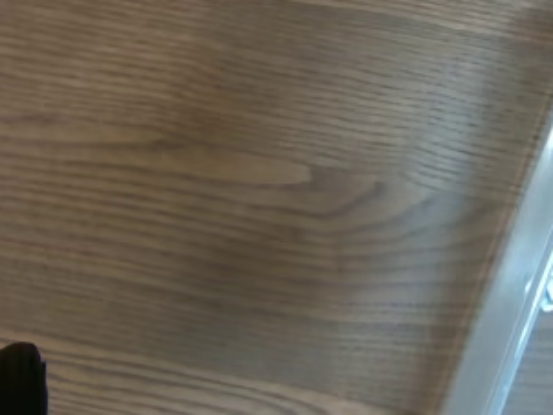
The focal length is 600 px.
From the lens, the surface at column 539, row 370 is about 325 mm away.
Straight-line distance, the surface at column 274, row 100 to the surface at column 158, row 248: 106 mm.
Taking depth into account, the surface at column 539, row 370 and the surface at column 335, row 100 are 189 mm apart.
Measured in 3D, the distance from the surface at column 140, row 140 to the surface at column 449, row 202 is 176 mm.
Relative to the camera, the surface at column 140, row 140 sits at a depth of 344 mm.
